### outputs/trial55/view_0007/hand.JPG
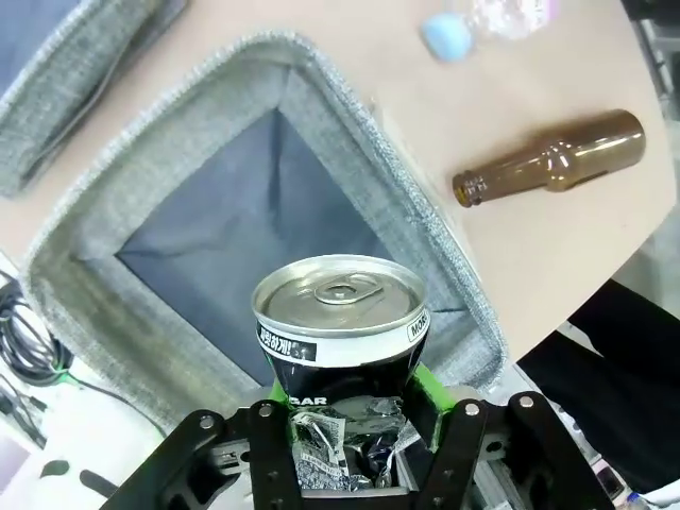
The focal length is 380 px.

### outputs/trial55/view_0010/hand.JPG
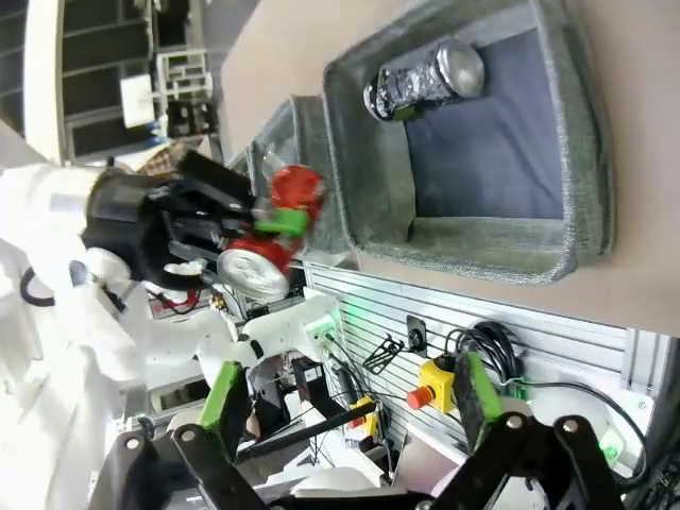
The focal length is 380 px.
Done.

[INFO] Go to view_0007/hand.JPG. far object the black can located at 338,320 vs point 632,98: Point 632,98
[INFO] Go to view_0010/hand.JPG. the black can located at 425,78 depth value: 31 cm
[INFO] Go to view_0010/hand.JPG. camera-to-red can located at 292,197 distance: 32 cm
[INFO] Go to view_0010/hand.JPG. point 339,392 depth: 112 cm
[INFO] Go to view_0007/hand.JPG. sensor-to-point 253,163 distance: 25 cm
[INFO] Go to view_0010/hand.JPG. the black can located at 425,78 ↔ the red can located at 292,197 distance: 16 cm
